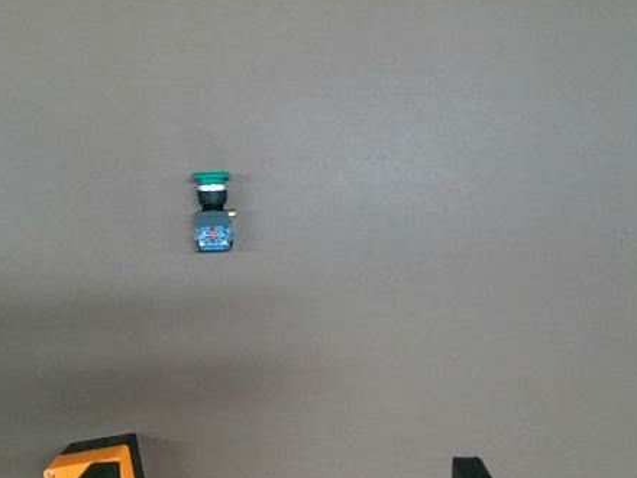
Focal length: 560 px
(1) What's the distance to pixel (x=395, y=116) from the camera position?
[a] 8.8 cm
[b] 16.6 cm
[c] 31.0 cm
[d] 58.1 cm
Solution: [d] 58.1 cm
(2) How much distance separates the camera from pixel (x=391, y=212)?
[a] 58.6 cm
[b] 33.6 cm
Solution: [a] 58.6 cm
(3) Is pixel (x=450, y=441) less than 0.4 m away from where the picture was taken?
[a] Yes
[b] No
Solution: [b] No
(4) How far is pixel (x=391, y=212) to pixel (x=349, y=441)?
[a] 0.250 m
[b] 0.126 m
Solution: [a] 0.250 m
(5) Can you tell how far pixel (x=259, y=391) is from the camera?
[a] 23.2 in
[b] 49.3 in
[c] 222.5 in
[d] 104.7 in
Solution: [a] 23.2 in
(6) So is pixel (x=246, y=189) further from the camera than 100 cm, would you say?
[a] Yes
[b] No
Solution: [b] No
